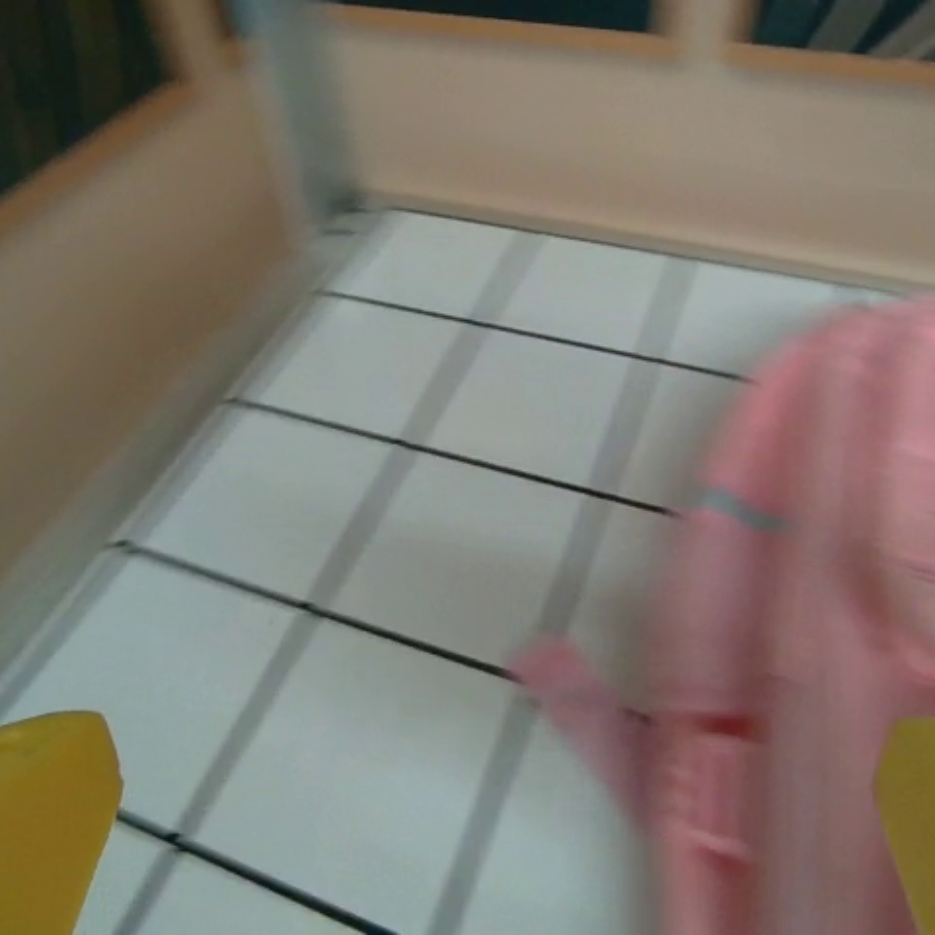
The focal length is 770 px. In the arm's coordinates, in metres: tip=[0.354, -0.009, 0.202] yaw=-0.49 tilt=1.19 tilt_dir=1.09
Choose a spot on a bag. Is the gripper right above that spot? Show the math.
Bag: at (895, 546)
Spot straight below the gripper: below the image
Error right in the image ~ 0.124 m
Error up in the image ~ 0.107 m
Image right, in the arm's axes = (cos(yaw), sin(yaw)) = (cos(-0.49), sin(-0.49)) = (0.882, -0.471)
Image up, in the arm's axes = (-sin(yaw), cos(yaw)) = (0.471, 0.882)
Move = error right * image right + error up * image up = 0.124 * (0.882, -0.471) + 0.107 * (0.471, 0.882) = (0.160, 0.036) m
New position = tip + move = (0.354, -0.009) + (0.160, 0.036) = (0.514, 0.027) m
Distance to move = sqrt(0.160**2 + 0.036**2) = 0.164 m
Lined up (within 0.02 m)? 0.164 >= 0.02, so no
